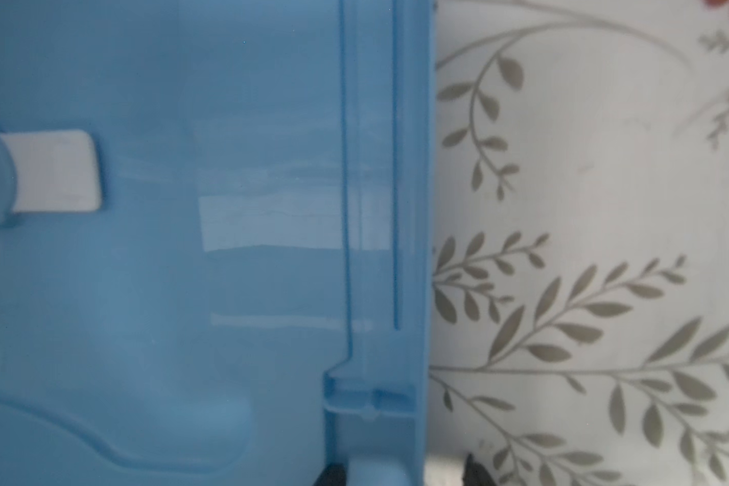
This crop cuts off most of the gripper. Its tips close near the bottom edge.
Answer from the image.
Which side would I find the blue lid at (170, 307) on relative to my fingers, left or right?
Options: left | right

left

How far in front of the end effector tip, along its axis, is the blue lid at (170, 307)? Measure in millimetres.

19mm

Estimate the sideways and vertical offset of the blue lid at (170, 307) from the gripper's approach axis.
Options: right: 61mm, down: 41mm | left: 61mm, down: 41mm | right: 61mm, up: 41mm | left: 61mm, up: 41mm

left: 61mm, up: 41mm

